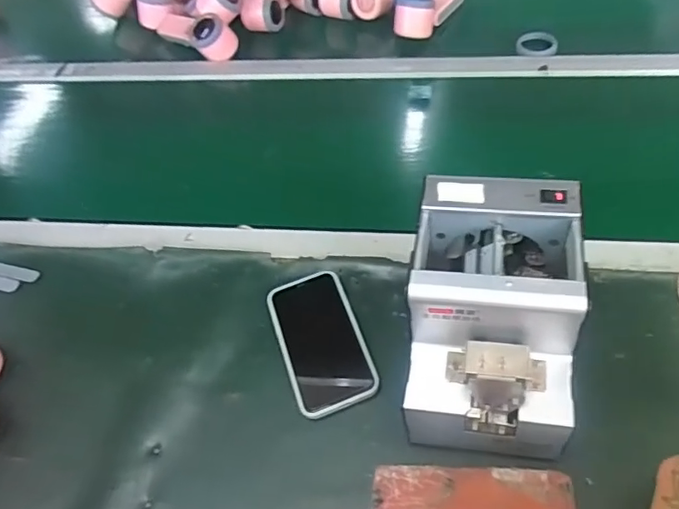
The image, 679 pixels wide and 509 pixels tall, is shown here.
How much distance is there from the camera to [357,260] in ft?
1.943

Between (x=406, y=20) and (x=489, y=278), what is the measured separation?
1.951 feet

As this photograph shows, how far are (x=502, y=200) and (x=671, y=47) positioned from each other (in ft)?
2.878

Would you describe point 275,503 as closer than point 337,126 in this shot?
Yes

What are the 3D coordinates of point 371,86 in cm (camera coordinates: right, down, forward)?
(7.9, -41.2, 134.3)

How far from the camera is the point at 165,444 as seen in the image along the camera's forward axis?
50.7 cm

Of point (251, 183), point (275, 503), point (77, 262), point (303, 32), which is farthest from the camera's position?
point (251, 183)

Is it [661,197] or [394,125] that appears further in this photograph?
[394,125]

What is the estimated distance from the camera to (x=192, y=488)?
48.0 cm

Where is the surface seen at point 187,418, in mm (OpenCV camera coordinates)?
(-137, 150, 516)

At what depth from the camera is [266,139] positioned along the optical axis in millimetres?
1338

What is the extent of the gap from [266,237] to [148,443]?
0.251 m

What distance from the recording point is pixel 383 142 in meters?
1.421

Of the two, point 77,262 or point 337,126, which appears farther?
point 337,126

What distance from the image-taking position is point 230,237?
657mm

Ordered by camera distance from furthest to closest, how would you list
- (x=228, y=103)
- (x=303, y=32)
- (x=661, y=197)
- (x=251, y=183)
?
(x=251, y=183)
(x=228, y=103)
(x=303, y=32)
(x=661, y=197)

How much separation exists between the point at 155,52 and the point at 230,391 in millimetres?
743

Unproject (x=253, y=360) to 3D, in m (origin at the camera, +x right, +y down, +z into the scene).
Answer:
(-0.081, 0.101, 0.534)

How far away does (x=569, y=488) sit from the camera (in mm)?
383

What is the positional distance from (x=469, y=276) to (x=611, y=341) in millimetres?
199

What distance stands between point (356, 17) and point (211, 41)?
240 millimetres

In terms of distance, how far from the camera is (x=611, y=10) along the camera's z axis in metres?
1.042

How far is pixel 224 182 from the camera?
1473 millimetres
